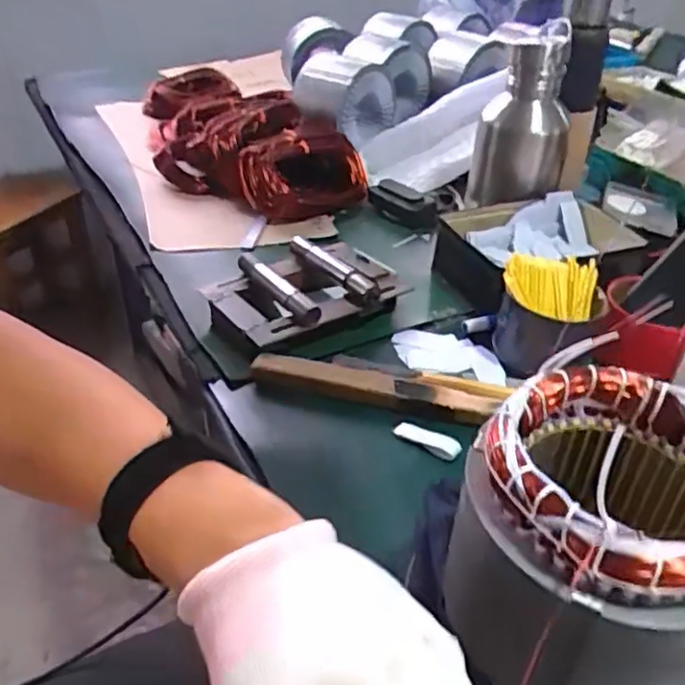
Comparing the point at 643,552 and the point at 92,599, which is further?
the point at 92,599

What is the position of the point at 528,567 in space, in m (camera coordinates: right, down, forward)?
(0.089, 0.108, 0.323)

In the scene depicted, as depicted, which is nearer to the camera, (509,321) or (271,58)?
(509,321)

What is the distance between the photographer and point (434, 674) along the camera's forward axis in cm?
23.3

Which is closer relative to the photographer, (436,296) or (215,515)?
(215,515)

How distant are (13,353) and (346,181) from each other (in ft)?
2.331

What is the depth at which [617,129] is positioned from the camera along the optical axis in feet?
3.687

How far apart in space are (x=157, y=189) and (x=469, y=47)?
630mm

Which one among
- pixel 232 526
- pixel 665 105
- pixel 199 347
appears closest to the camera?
pixel 232 526

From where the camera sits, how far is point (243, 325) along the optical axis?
0.674m

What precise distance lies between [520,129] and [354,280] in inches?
13.88

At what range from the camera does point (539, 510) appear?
1.052 ft

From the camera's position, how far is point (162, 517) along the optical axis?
0.957 ft

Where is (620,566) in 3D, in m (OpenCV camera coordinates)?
(0.124, 0.100, 0.300)

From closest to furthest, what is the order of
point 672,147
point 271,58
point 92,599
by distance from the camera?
point 672,147 < point 92,599 < point 271,58

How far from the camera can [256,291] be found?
0.734m

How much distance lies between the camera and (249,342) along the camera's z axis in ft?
2.173

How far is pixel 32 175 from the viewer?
5.437 ft

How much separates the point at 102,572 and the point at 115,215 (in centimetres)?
73.8

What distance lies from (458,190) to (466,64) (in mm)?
340

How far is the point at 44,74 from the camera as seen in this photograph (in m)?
1.473

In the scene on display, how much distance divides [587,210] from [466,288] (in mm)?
215

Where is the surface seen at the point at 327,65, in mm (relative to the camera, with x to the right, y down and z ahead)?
(-24, -445, 1077)
